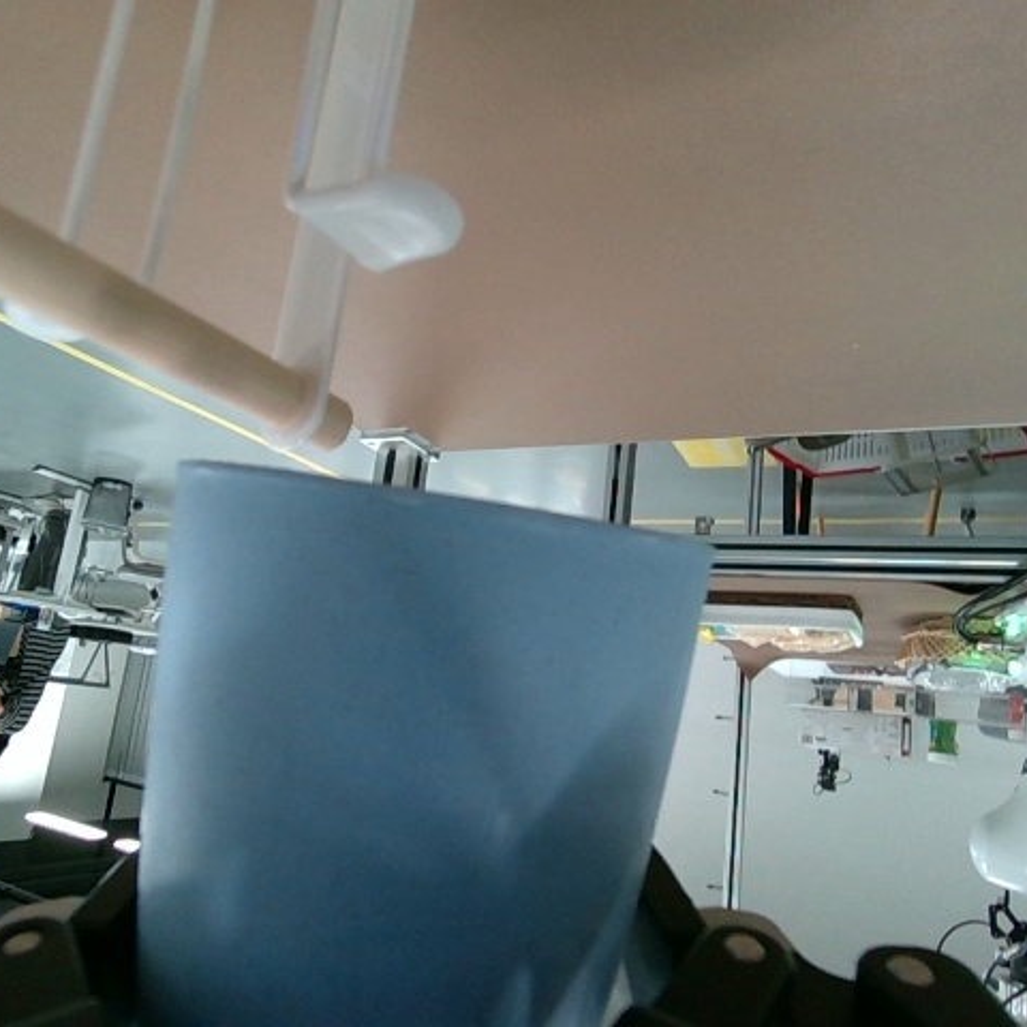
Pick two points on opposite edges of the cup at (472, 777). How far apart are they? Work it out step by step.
Real size ≈ 8.7 cm
Edge pixels: (151, 740), (659, 799)
Apparent size = √((659 − 151)² + (799 − 740)²) = 511 px
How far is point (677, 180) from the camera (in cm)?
35.4
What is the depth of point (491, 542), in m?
0.123
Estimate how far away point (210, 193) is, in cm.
40.7
